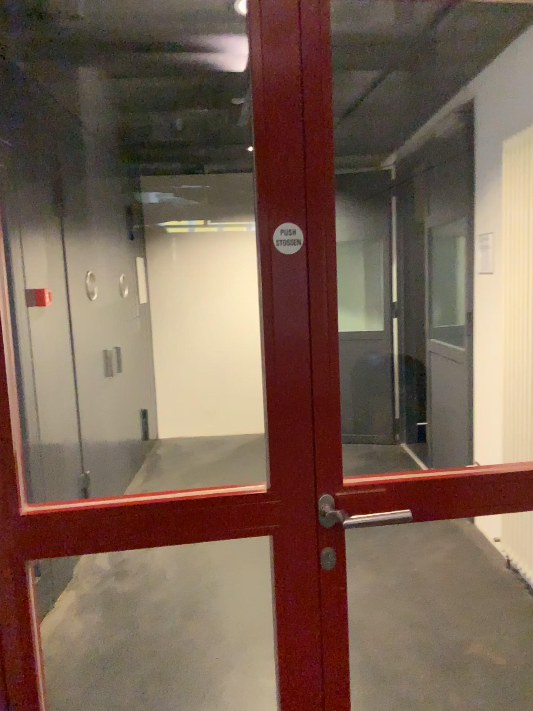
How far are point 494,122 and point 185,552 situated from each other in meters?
2.83

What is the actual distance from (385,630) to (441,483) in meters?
1.60

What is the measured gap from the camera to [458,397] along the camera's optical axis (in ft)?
12.3

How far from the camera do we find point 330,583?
1224 mm

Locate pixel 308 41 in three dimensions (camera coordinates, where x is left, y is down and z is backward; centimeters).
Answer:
(-8, -57, -110)

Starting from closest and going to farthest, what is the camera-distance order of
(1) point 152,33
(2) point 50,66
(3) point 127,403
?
(1) point 152,33
(2) point 50,66
(3) point 127,403

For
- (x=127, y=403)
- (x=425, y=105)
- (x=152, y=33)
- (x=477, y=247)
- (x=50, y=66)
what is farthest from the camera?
(x=127, y=403)

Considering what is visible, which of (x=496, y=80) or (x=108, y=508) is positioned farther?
(x=496, y=80)

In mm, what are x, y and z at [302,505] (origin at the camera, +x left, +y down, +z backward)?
(-75, 318, -1189)

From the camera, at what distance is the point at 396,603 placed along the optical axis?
2740mm

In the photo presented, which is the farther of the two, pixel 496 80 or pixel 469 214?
pixel 469 214

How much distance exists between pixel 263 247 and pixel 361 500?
0.55m

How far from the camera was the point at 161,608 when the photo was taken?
280cm

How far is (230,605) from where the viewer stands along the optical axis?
2.81 metres

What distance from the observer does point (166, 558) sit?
3.33 meters

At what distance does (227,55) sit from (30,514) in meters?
2.25

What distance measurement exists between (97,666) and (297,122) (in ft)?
7.39

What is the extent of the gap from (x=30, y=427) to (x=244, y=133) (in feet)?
6.74

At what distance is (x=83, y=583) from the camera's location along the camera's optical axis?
10.0 ft

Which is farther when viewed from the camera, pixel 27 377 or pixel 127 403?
pixel 127 403

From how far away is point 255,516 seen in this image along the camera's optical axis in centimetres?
118

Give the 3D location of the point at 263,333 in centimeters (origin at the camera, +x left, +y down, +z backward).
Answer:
(0, -3, -115)

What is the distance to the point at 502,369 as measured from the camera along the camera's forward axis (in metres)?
3.17
